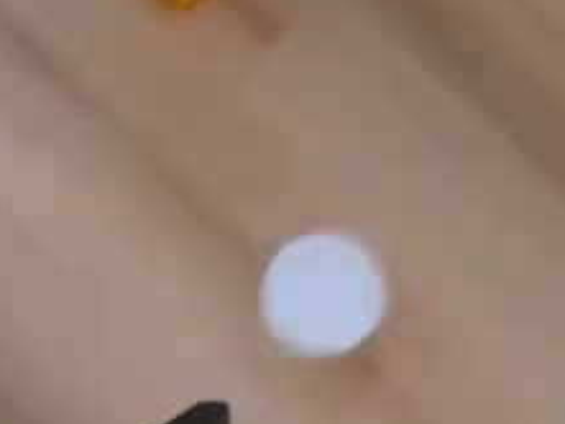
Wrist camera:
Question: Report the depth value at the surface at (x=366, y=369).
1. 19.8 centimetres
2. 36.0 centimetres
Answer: 2

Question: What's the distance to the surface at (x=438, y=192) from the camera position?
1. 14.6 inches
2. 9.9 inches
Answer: 1

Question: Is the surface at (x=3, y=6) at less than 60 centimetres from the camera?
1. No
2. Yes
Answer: 2

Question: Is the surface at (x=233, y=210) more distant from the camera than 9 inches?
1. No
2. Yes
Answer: 2

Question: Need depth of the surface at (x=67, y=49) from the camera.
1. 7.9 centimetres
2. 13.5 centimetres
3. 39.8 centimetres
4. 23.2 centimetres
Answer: 3

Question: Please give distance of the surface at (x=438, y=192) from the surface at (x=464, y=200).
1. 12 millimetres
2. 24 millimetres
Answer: 1

